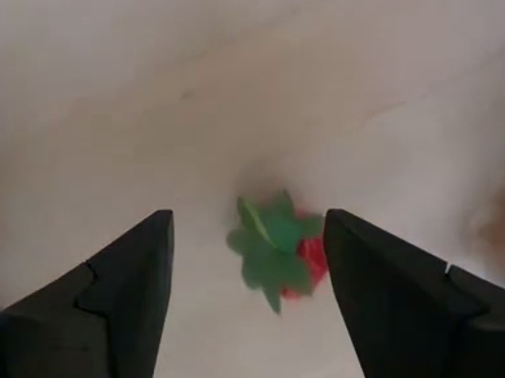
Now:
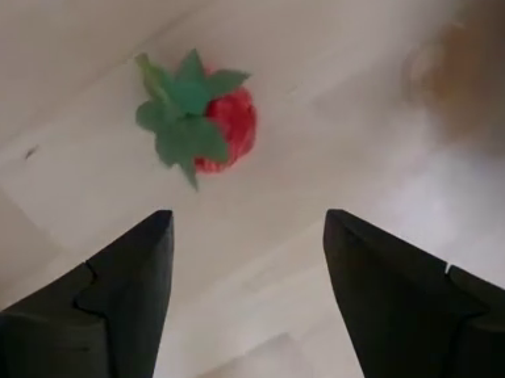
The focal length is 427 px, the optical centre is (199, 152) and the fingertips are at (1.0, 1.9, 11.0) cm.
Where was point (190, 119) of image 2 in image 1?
[283, 255]
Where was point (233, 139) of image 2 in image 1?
[315, 273]
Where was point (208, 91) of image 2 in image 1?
[299, 231]
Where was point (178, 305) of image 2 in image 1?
out of view
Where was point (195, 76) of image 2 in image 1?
[286, 215]
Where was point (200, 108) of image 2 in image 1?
[292, 247]
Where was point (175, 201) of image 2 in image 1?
[256, 319]
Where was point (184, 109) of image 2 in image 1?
[279, 247]
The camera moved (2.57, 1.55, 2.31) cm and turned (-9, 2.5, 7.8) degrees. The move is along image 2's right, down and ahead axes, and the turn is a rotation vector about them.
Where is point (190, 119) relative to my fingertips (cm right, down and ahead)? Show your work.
Same point in image 1: (283, 255)
Lens distortion: small
Without the rotation = (283, 255) rotated by (9, -2.5, -7.8) degrees = (270, 175)
Disparity in x = 270 − 190 = 80 px
Pixels from centre = 270 − 199 = 71 px
Depth = (focal length × move right − pixels from centre × move ahead) ÷ disparity = (427 × 2.57 − 71 × 2.31) ÷ 80 = (1097.39 − 164.01) ÷ 80 = 933.38 ÷ 80 = 11.7 cm
Right of the camera = (x − centre x) × depth ÷ focal length = (190 − 199) × 11.7 ÷ 427 = -0.2 cm
Down from the camera = (y − centre y) × depth ÷ focal length = (119 − 152) × 11.7 ÷ 427 = -0.9 cm
Offset = (right, down, depth) − fingertips = (-0.2, -0.9, 11.7) − (1.0, 1.9, 11.0) = (-1.2, -2.8, 0.7) cm
Is that point where the fingertips would close? no
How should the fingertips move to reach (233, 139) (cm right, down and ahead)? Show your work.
Same point in image 1: (315, 273)
Lens distortion: small
Without the rotation = (315, 273) rotated by (9, -2.5, -7.8) degrees = (303, 188)
Disparity in x = 303 − 233 = 70 px
Pixels from centre = 303 − 199 = 104 px
Depth = (focal length × move right − pixels from centre × move ahead) ÷ disparity = (427 × 2.57 − 104 × 2.31) ÷ 70 = (1097.39 − 240.24) ÷ 70 = 857.15 ÷ 70 = 12.2 cm
Right of the camera = (x − centre x) × depth ÷ focal length = (233 − 199) × 12.2 ÷ 427 = 1.0 cm
Down from the camera = (y − centre y) × depth ÷ focal length = (139 − 152) × 12.2 ÷ 427 = -0.4 cm
Offset = (right, down, depth) − fingertips = (1.0, -0.4, 12.2) − (1.0, 1.9, 11.0) = (0.0, -2.3, 1.2) cm
Is that point where the fingertips would close? no
